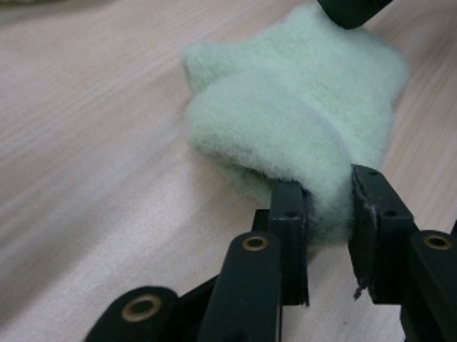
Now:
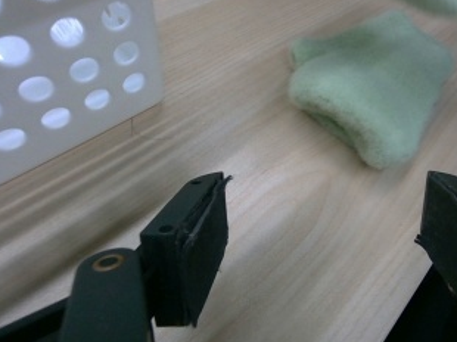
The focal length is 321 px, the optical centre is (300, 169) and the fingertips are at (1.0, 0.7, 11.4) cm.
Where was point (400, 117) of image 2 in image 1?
[342, 160]
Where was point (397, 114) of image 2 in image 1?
[339, 157]
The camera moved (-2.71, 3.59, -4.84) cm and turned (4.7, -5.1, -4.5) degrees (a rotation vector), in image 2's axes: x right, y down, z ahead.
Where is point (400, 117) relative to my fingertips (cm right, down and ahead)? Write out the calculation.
Same point in image 1: (342, 160)
Lens distortion: small
Without the rotation = (342, 160) rotated by (-4.7, 5.1, 4.5) degrees = (371, 191)
Shift in y = 191 − 117 = 74 px
Pixels from centre = 191 − 169 = 22 px
Depth = (focal length × move down − pixels from centre × move ahead) / shift = (321 × 3.59 − 22 × (-4.84)) / 74 = (1152.39 − (-106.48)) / 74 = 1258.87 / 74 = 17.0 cm
Right of the camera = (x − centre x) × depth / focal length = (400 − 300) × 17.0 / 321 = 5.3 cm
Down from the camera = (y − centre y) × depth / focal length = (117 − 169) × 17.0 / 321 = -2.8 cm
Offset = (right, down, depth) − fingertips = (5.3, -2.8, 17.0) − (1.0, 0.7, 11.4) = (4.3, -3.5, 5.6) cm
Would closing now pinch that exact spot? no
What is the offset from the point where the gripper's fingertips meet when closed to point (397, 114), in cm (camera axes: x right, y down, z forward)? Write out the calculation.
Same point in image 1: (339, 157)
Lens distortion: small
Without the rotation = (339, 157) rotated by (-4.7, 5.1, 4.5) degrees = (368, 188)
Shift in y = 188 − 114 = 74 px
Pixels from centre = 188 − 169 = 19 px
Depth = (focal length × move down − pixels from centre × move ahead) / shift = (321 × 3.59 − 19 × (-4.84)) / 74 = (1152.39 − (-91.96)) / 74 = 1244.35 / 74 = 16.8 cm
Right of the camera = (x − centre x) × depth / focal length = (397 − 300) × 16.8 / 321 = 5.1 cm
Down from the camera = (y − centre y) × depth / focal length = (114 − 169) × 16.8 / 321 = -2.9 cm
Offset = (right, down, depth) − fingertips = (5.1, -2.9, 16.8) − (1.0, 0.7, 11.4) = (4.1, -3.6, 5.4) cm
Would closing now pinch that exact spot? no
